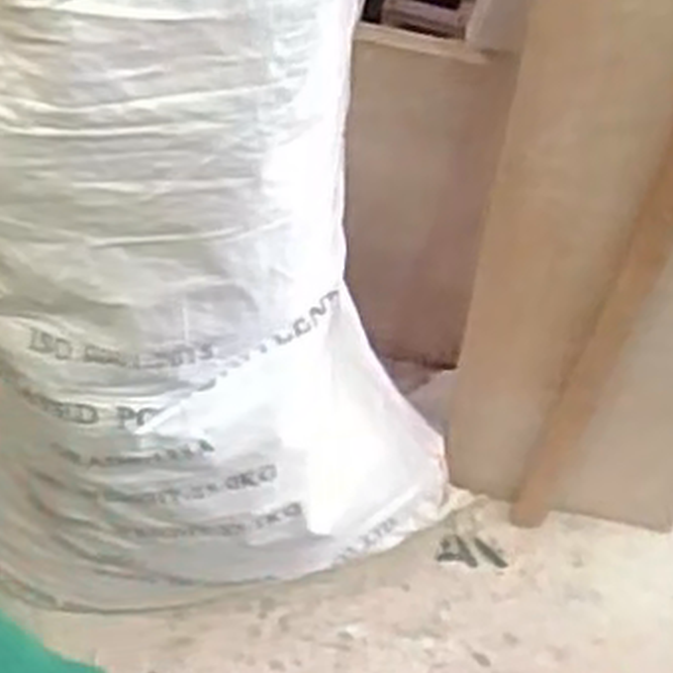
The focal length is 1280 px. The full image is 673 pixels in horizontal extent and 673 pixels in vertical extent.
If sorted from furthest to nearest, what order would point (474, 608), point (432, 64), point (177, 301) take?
point (474, 608)
point (432, 64)
point (177, 301)

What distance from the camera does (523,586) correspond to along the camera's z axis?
1272mm

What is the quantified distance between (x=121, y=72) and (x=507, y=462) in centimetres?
66.9

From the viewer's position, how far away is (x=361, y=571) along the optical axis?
127.7 centimetres

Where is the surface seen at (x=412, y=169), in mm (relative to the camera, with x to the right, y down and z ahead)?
(66, -144, 1094)

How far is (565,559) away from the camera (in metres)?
1.285

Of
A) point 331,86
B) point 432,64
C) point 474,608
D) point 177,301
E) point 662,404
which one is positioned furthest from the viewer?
point 474,608

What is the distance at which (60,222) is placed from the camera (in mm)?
796

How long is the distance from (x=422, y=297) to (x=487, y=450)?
0.160 metres

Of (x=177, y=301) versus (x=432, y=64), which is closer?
(x=177, y=301)

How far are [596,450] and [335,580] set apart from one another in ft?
0.945

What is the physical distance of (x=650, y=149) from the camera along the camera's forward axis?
0.936m

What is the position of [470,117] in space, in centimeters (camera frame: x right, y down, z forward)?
(10.8, -17.7, 102.4)

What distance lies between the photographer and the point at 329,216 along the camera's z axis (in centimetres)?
88.6

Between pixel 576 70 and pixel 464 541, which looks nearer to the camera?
pixel 576 70

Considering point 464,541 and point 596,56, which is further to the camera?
point 464,541

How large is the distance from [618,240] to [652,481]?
1.099 ft

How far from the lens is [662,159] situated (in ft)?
3.075

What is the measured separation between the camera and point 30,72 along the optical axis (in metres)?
0.720

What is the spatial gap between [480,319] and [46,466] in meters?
0.383

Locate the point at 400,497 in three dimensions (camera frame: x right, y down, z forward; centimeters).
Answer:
(6.0, 14.9, 120.2)

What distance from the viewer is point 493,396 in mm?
1184

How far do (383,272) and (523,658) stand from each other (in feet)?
1.308
